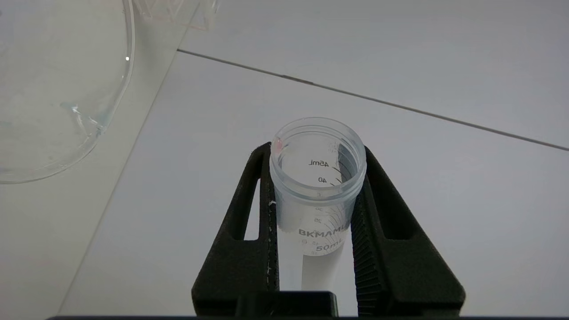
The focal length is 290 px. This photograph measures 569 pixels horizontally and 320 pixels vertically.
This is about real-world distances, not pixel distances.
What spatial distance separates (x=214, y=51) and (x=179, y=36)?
5.1cm

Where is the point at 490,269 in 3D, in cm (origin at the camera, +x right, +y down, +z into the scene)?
(24.1, 12.5, 33.9)

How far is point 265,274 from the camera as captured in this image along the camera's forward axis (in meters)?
0.099

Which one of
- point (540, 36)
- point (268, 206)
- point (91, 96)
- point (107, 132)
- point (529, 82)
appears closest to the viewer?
point (268, 206)

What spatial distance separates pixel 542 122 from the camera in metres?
0.400

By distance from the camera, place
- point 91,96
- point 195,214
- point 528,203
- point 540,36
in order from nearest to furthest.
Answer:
point 91,96, point 195,214, point 528,203, point 540,36

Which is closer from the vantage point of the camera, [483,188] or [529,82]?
[483,188]

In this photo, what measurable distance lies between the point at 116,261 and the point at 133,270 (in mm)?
21

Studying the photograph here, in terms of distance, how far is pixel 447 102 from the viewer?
1.332ft

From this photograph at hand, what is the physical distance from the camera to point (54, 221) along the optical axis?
9.64 inches

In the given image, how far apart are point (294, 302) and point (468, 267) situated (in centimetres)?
34.1

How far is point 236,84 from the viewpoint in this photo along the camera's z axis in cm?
38.7

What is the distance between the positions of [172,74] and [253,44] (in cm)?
12.0

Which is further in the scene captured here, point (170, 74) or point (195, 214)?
point (170, 74)

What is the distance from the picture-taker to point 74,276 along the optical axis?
29.0 cm

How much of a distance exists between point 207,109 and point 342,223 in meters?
0.280

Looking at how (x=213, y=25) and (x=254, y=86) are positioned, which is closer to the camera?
(x=254, y=86)

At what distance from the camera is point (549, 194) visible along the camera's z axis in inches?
14.75

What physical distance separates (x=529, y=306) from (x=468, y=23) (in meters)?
0.402

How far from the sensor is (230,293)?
9.2 cm

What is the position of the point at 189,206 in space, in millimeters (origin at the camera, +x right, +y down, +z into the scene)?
(-111, 49, 330)

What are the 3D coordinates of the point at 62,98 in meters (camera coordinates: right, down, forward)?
(-0.173, -0.050, 0.221)

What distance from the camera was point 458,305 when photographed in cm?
8.8
